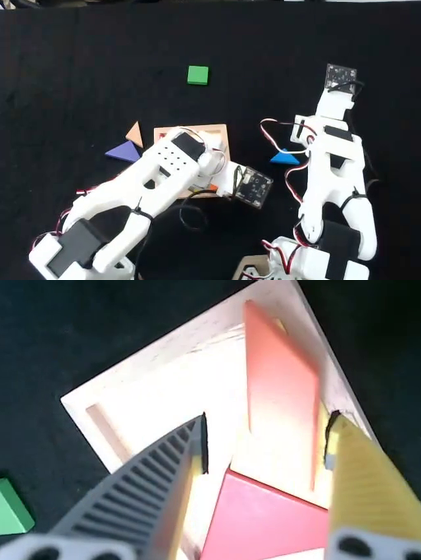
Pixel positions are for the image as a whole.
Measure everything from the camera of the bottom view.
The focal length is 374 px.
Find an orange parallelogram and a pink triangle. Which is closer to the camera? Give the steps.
Orange parallelogram: at (281, 384), depth ~ 13.6 cm
Pink triangle: at (261, 524), depth ~ 17.5 cm
Comparison: 13.6 < 17.5
Closer to the camera: orange parallelogram
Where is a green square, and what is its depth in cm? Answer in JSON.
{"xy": [1, 505], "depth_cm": 23.4}
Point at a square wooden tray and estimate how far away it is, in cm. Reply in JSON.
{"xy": [171, 346], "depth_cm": 15.7}
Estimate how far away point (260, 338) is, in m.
0.13
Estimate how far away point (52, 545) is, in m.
0.07
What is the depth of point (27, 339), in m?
0.19
